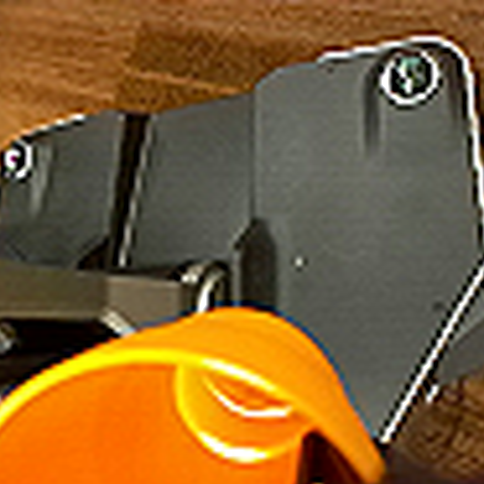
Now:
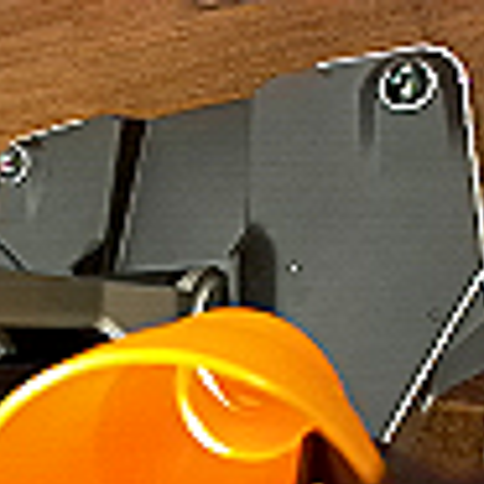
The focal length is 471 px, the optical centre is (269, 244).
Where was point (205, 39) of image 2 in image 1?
out of view
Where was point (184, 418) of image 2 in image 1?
moved
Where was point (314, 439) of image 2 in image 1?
on the gripper
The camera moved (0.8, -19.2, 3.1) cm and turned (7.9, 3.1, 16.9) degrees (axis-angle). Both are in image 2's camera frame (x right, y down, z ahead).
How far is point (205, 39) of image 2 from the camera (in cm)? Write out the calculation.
In image 1: out of view, so can't triangulate
Depth ≈ 84.5 cm
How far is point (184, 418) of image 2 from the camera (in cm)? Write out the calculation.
In image 1: it moved, so can't triangulate
Depth ≈ 16.0 cm
